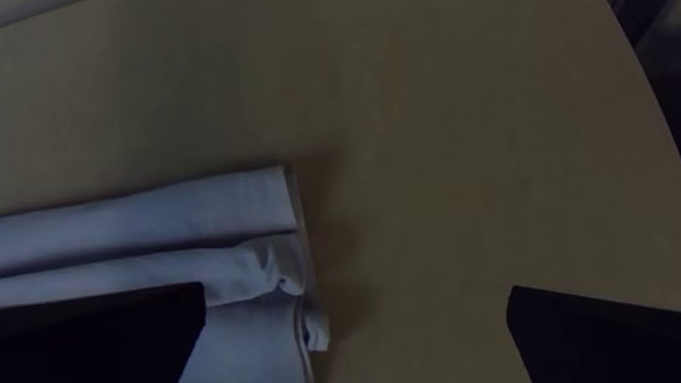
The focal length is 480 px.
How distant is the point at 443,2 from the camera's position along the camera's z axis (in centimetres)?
36.5

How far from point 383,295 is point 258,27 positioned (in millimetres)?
225

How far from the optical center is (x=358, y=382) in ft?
0.874

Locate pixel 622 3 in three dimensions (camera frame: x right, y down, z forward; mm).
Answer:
(348, -231, 490)

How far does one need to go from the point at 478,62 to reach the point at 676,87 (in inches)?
56.94

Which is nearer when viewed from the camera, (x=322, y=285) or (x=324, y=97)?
(x=322, y=285)

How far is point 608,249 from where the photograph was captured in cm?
28.6

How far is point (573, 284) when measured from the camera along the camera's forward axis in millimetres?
280

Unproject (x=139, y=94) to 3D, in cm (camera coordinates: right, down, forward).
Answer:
(-15.5, -7.3, 34.3)

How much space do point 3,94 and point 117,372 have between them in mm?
405

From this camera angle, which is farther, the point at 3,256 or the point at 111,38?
the point at 111,38

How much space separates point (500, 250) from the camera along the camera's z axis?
291 mm

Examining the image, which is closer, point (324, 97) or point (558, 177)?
point (558, 177)

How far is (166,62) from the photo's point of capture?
353mm

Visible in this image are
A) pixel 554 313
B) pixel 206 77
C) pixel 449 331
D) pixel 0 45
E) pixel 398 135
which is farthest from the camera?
pixel 0 45

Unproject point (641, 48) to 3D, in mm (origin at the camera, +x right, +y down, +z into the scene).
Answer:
(429, -202, 571)

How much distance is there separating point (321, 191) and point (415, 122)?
3.16 inches

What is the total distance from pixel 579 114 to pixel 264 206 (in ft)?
0.771

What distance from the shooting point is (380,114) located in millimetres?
328

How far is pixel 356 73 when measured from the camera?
1.121ft

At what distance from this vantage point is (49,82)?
0.354 m

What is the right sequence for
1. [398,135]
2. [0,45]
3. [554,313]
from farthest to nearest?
[0,45]
[398,135]
[554,313]

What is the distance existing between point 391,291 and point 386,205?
55mm
